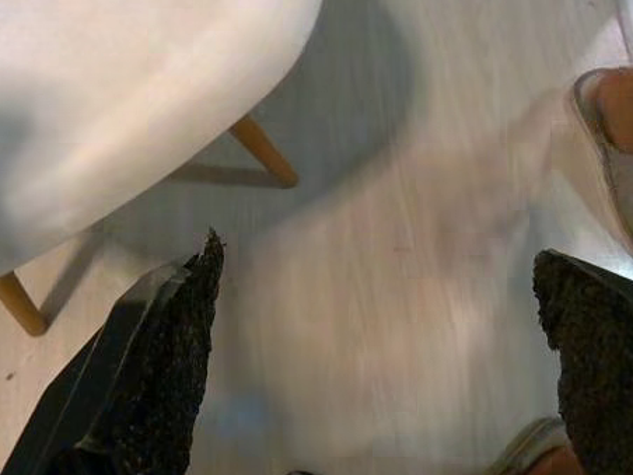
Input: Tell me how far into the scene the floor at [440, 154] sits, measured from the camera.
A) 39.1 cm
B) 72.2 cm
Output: B
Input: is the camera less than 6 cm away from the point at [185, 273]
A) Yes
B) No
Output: B
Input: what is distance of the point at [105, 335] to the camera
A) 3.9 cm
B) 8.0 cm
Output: B
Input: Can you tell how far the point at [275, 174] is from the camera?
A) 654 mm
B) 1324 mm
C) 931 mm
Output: A
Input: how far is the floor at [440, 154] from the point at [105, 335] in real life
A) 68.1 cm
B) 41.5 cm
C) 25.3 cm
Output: A
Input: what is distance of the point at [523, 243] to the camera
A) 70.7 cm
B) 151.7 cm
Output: A
